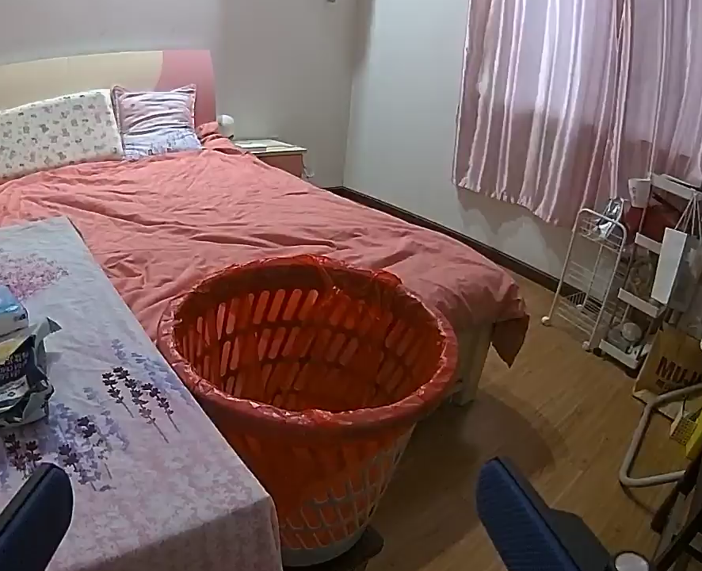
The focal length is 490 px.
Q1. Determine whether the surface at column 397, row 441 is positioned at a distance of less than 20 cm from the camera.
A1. Nope

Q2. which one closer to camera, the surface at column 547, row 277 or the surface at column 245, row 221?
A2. surface at column 245, row 221

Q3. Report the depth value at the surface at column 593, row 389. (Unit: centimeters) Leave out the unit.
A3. 167

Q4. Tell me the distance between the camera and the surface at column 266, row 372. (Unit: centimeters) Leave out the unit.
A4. 58

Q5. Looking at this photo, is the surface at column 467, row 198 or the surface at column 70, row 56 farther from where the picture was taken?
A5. surface at column 467, row 198

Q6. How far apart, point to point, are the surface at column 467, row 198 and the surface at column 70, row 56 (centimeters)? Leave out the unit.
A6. 233

